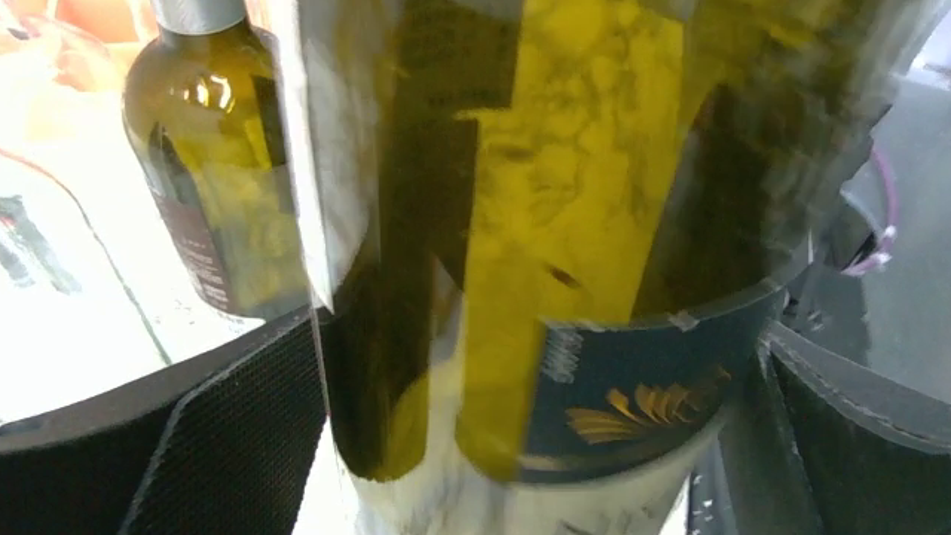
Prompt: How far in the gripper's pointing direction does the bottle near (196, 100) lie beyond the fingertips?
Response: 10.2 centimeters.

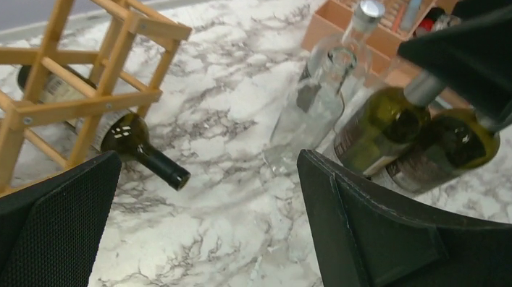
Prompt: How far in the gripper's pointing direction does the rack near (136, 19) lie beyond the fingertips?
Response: 21.6 centimeters.

